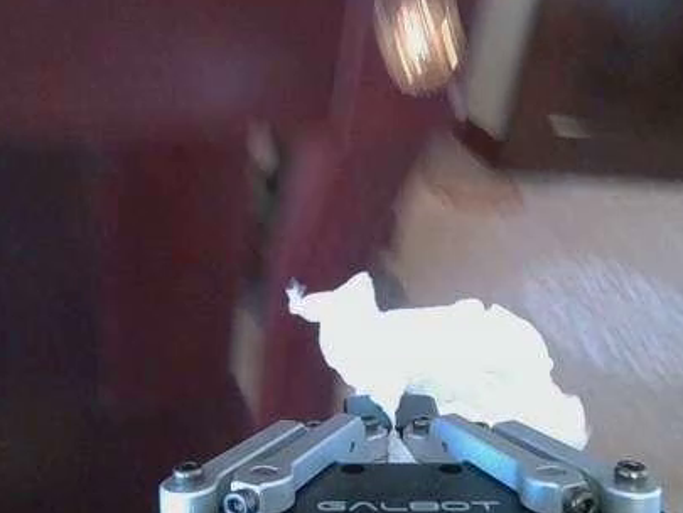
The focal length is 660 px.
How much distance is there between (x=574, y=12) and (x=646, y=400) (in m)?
1.088

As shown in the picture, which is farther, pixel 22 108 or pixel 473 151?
pixel 473 151

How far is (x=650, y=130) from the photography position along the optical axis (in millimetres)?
2006

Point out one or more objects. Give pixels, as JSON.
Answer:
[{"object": "white crumpled paper", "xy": [437, 356]}]

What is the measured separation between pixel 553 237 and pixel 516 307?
38.9cm

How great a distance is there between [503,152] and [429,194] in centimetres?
31.9

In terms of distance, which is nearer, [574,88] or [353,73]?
[353,73]

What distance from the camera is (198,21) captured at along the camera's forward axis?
281mm

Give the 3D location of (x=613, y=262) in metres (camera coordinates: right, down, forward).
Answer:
(0.685, 0.015, 1.648)

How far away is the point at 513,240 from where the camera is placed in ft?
5.478

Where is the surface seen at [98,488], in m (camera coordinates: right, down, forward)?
(-0.305, 0.292, 0.833)

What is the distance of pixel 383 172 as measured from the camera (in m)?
0.361

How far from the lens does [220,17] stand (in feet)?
0.931

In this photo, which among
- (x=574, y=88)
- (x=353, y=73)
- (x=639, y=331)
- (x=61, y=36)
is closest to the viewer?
(x=61, y=36)

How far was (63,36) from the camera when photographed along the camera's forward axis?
0.884 ft

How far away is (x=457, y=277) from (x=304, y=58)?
4.004 ft

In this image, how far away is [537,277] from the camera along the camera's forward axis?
5.028 ft

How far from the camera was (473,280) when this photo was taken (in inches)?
58.60
